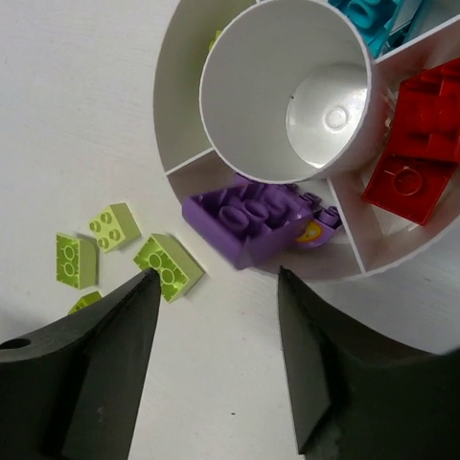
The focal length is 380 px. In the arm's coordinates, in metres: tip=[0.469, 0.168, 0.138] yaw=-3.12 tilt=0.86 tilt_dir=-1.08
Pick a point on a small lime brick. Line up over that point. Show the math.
Small lime brick: at (162, 253)
Going straight down, the gripper lands at: (232, 271)
Error right in the picture ~ -0.108 m
Error up in the picture ~ -0.019 m (measured in the arm's xy plane; from this camera angle, the point appears above the landing spot)
Picture right, in the arm's axes = (cos(yaw), sin(yaw)) = (cos(-3.12), sin(-3.12)) = (-1.000, -0.022)
Picture up, in the arm's axes = (-sin(yaw), cos(yaw)) = (0.022, -1.000)
Move = error right * picture right + error up * picture up = -0.108 * (-1.000, -0.022) + (-0.019) * (0.022, -1.000) = (0.108, 0.021) m
Goal = tip + move = (0.469, 0.168) + (0.108, 0.021) = (0.577, 0.189) m
Length of the move = sqrt(0.108**2 + 0.021**2) = 0.110 m
Lined up before moving (within 0.02 m)? 0.110 >= 0.02, so no
